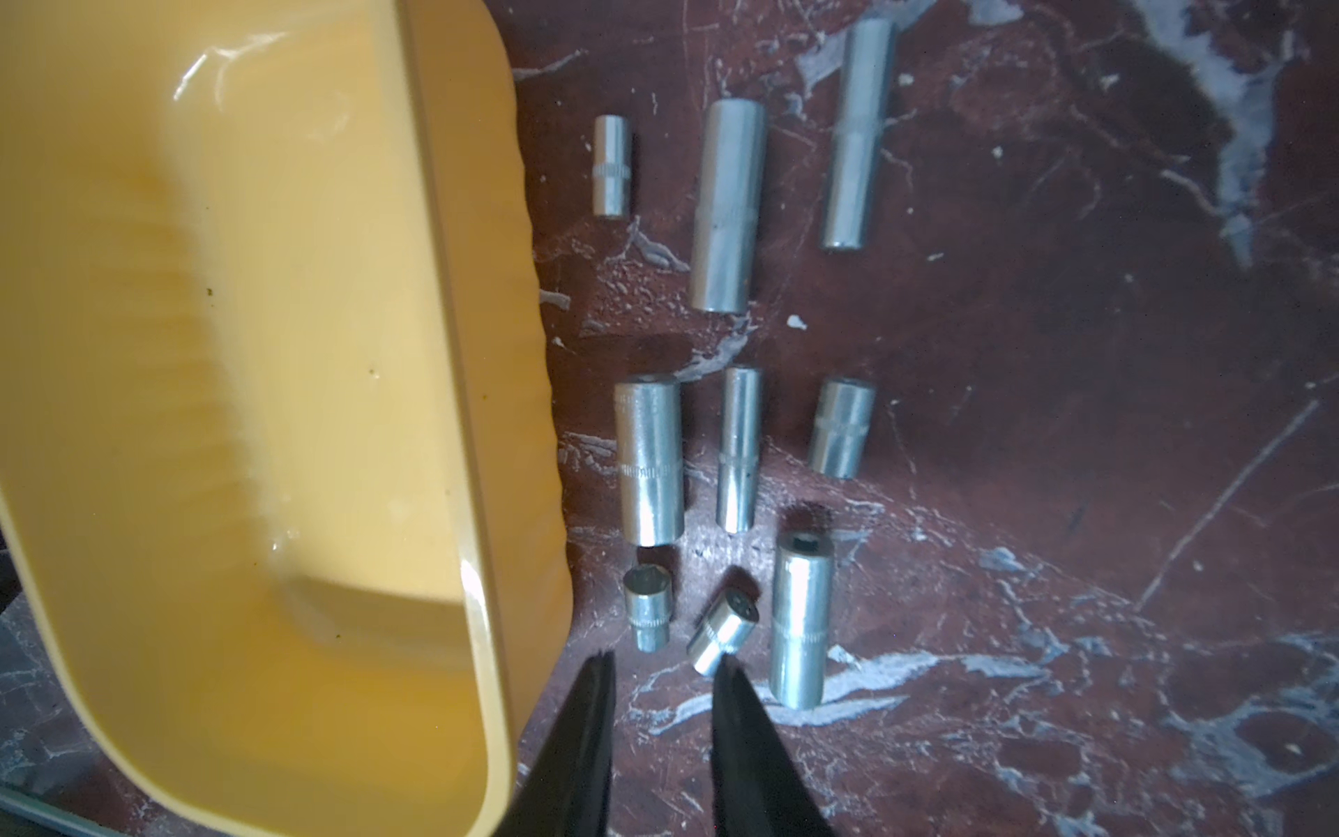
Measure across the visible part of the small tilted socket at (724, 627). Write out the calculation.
Real span: about 2.8 cm
Edge pixels: (697, 671), (746, 595)
Span in pixels = sqrt((746 - 697)^2 + (671 - 595)^2) = 90 px
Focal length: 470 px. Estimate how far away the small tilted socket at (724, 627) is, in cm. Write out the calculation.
Depth = focal length * real span / span in pixels = 470 * 2.8 / 90 = 14.6 cm
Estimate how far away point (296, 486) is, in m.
0.193
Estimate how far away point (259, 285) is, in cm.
17.7
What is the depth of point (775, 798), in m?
0.061
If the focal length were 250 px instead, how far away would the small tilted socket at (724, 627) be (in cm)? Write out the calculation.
Depth = focal length * real span / span in pixels = 250 * 2.8 / 90 = 7.8 cm
